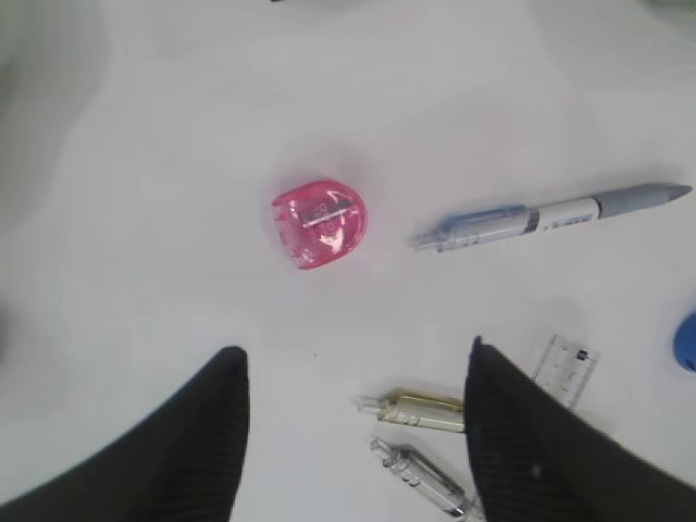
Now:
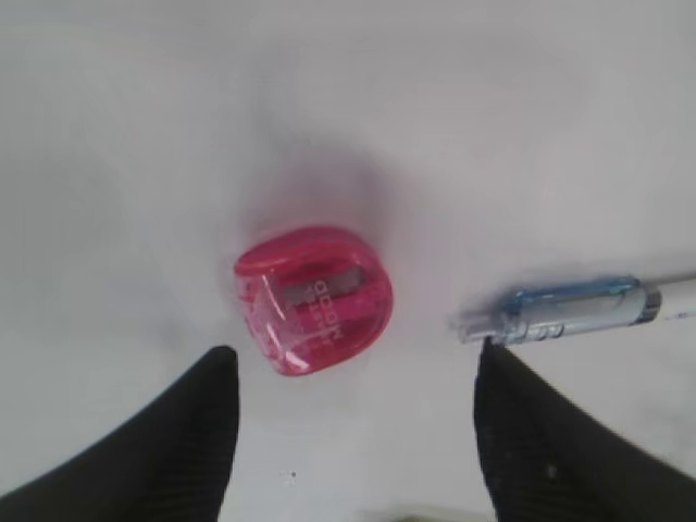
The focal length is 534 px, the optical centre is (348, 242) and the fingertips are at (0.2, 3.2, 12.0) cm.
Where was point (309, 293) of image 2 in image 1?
[316, 211]
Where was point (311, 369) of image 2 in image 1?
[318, 263]
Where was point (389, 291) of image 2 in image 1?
[364, 211]
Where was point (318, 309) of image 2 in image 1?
[321, 222]
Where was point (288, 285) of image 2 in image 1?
[302, 208]
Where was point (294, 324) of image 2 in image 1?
[306, 233]
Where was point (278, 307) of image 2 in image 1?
[297, 223]
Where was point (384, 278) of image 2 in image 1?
[361, 204]
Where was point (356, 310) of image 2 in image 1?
[344, 222]
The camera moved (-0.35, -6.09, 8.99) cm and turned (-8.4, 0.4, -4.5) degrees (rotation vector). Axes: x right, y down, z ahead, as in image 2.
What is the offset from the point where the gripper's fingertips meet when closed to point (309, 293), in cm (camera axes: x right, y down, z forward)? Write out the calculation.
In image 1: (316, 211)
Lens distortion: small
Without the rotation = (316, 211) rotated by (8.4, -0.4, 4.5) degrees = (317, 129)
Shift in y = 129 - 293 = -164 px
Pixels from centre = 129 - 242 = -113 px
Depth = (focal length * move down - pixels from centre * move ahead) / shift = (534 * (-6.09) - (-113) * 8.99) / (-164) = (-3252.06 - (-1015.87)) / (-164) = -2236.19 / (-164) = 13.6 cm
Right of the camera = (x - centre x) * depth / focal length = (309 - 348) * 13.6 / 534 = -1.0 cm
Down from the camera = (y - centre y) * depth / focal length = (293 - 242) * 13.6 / 534 = 1.3 cm
Offset = (right, down, depth) - fingertips = (-1.0, 1.3, 13.6) - (0.2, 3.2, 12.0) = (-1.2, -1.9, 1.6) cm
Between the fingers? no
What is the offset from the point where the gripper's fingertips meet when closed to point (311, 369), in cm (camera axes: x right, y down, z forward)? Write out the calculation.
In image 1: (318, 263)
Lens distortion: small
Without the rotation = (318, 263) rotated by (8.4, -0.4, 4.5) degrees = (316, 182)
Shift in y = 182 - 369 = -187 px
Pixels from centre = 182 - 242 = -60 px
Depth = (focal length * move down - pixels from centre * move ahead) / shift = (534 * (-6.09) - (-60) * 8.99) / (-187) = (-3252.06 - (-539.4)) / (-187) = -2712.66 / (-187) = 14.5 cm
Right of the camera = (x - centre x) * depth / focal length = (311 - 348) * 14.5 / 534 = -1.0 cm
Down from the camera = (y - centre y) * depth / focal length = (369 - 242) * 14.5 / 534 = 3.4 cm
Offset = (right, down, depth) - fingertips = (-1.0, 3.4, 14.5) - (0.2, 3.2, 12.0) = (-1.2, 0.2, 2.5) cm
Between the fingers? no
